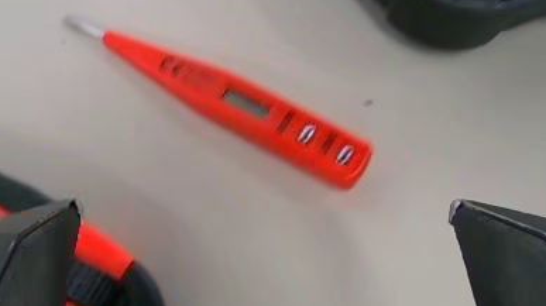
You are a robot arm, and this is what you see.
**Question:** Teleop here, how wide is the slim orange tester screwdriver so I can set the jaws?
A) 162 mm
B) 36 mm
C) 77 mm
D) 17 mm
**Answer:** D

**Question:** Report the depth value at the slim orange tester screwdriver.
A) 282 mm
B) 430 mm
C) 185 mm
D) 121 mm
**Answer:** C

